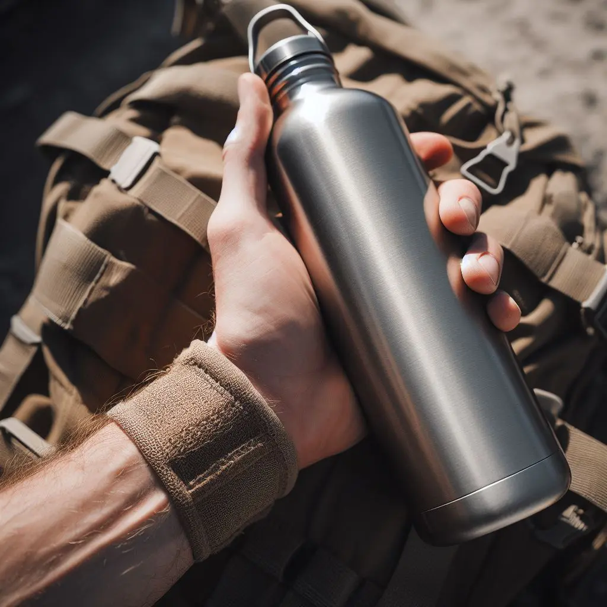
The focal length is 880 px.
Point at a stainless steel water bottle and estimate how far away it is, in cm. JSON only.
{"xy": [401, 299], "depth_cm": 40.2}
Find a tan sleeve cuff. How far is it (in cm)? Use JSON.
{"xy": [210, 446], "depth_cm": 39.8}
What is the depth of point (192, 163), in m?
0.491
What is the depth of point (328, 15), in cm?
53.9
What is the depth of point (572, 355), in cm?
48.9
